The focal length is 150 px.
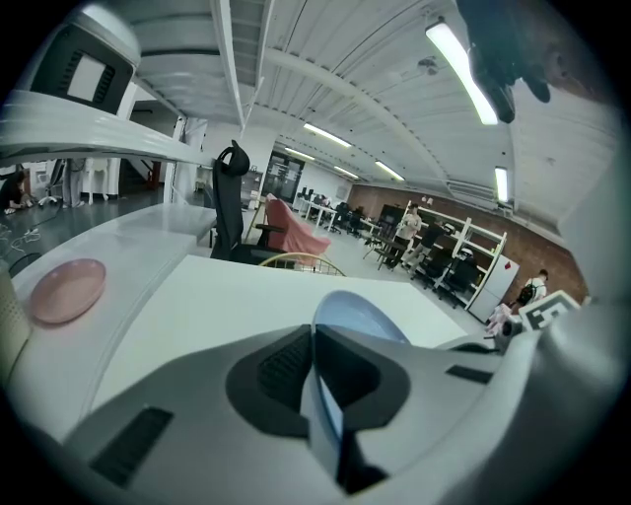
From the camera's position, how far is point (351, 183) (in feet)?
17.325

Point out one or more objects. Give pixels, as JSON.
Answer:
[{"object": "plate", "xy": [358, 317]}]

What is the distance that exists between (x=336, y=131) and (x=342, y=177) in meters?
1.895

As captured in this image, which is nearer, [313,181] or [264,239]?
[264,239]

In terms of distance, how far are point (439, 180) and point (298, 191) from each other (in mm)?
4495

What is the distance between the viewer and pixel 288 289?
1.061 ft

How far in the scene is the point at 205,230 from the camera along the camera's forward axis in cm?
79.3

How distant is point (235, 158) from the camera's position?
0.611 m

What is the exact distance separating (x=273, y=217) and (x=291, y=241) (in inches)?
10.98

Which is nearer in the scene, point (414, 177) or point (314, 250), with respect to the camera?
point (314, 250)

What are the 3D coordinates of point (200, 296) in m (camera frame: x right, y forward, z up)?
(-0.198, 0.220, -0.076)

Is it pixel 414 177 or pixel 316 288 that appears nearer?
pixel 316 288

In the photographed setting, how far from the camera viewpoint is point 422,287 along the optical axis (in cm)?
313.8

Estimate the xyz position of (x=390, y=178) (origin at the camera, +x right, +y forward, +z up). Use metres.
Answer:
(2.917, 4.934, 2.830)

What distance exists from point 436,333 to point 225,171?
102.6cm

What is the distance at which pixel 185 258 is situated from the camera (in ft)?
0.946

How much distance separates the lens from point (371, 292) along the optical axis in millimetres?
421

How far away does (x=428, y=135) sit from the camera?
1999 millimetres
